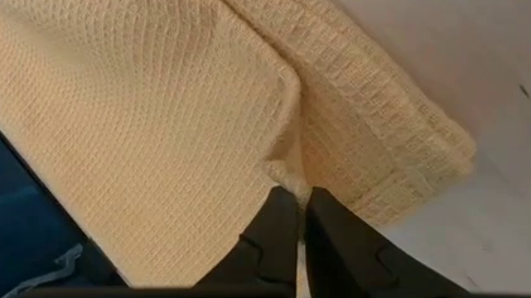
1. Shift needed to aim at the waffle cloth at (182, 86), excluding any forward motion?
4.2 centimeters left, 1.8 centimeters up
2. Along the gripper's forward direction, how far do the fingertips have left to the waffle cloth?
5.2 centimeters
